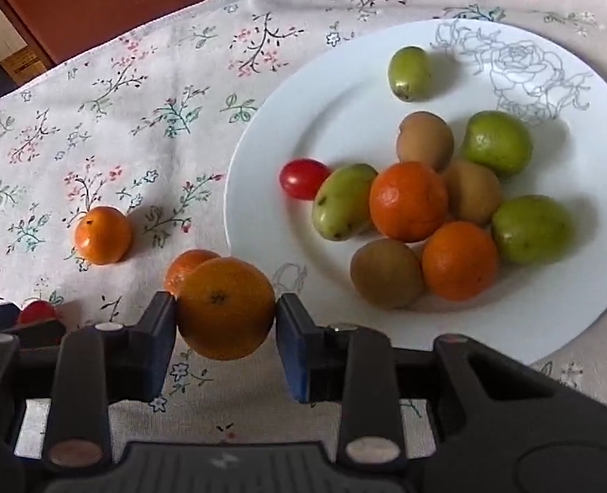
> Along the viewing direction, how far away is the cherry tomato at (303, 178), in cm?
23.5 cm
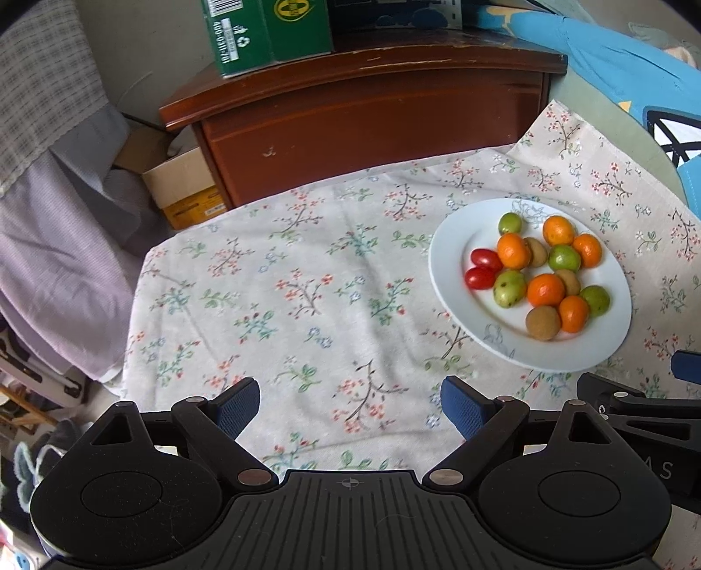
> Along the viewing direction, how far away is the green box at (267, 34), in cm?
22.1 cm
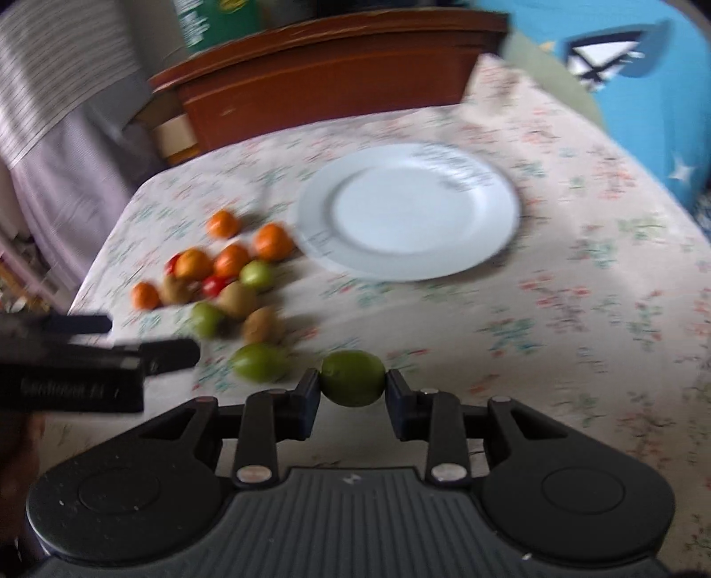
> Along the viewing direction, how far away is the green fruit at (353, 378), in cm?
13.5 cm
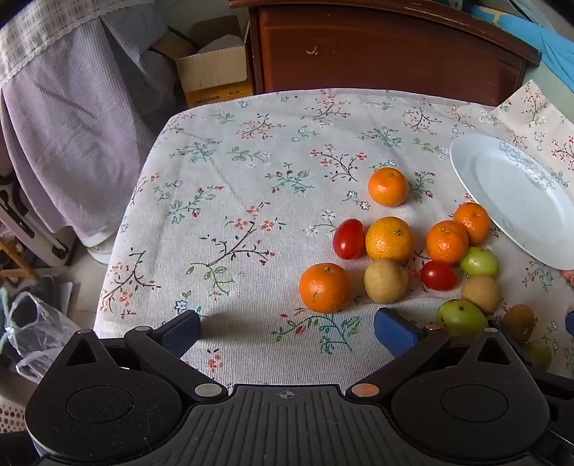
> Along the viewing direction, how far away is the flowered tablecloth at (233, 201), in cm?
21.4 cm
